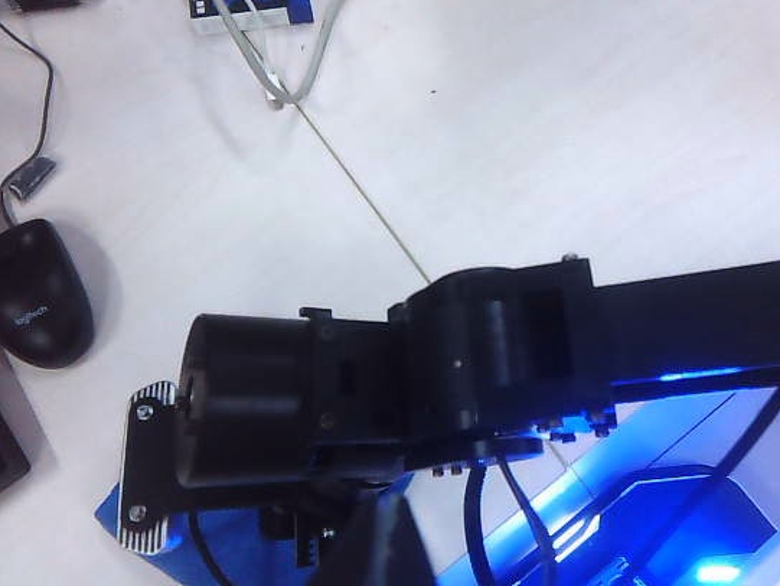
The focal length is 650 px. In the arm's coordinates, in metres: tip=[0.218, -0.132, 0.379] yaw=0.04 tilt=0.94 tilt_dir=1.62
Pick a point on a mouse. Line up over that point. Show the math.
Mouse: pixel (33, 290)
Spot straight below the gripper: (437, 537)
Offset right in the picture ≈ -0.270 m
Offset up in the picture ≈ 0.142 m
Picture right, in the arm's axes = (cos(yaw), sin(yaw)) = (cos(0.04), sin(0.04)) = (0.999, 0.040)
Picture up, in the arm's axes = (-sin(yaw), cos(yaw)) = (-0.040, 0.999)
Move = offset right × picture right + offset up × picture up = -0.270 × (0.999, 0.040) + 0.142 × (-0.040, 0.999) = (-0.275, 0.131) m
Goal = tip + move = (0.218, -0.132) + (-0.275, 0.131) = (-0.057, -0.001) m
Length of the move = √((-0.275)² + 0.131²) = 0.305 m
Lined up before the move (within 0.02 m)? 0.305 ≥ 0.02, so no
